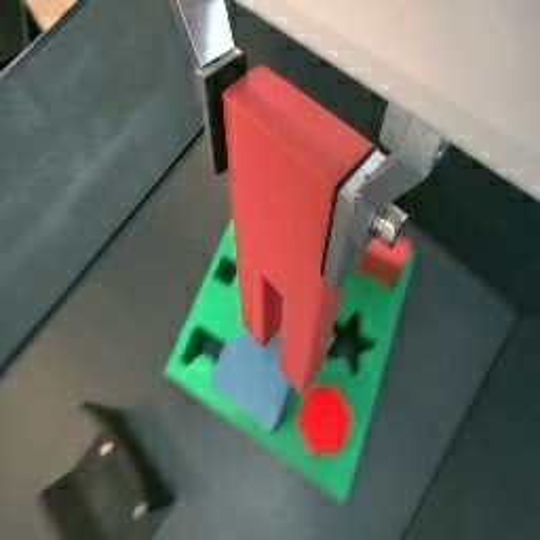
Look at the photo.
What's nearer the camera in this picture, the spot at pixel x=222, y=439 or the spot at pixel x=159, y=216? The spot at pixel x=222, y=439
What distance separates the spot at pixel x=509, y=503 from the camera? 30.9 centimeters
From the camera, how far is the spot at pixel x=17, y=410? 46.0 centimeters
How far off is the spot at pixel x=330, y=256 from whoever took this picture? 12.8 centimeters
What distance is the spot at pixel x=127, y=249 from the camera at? 51.3 centimeters
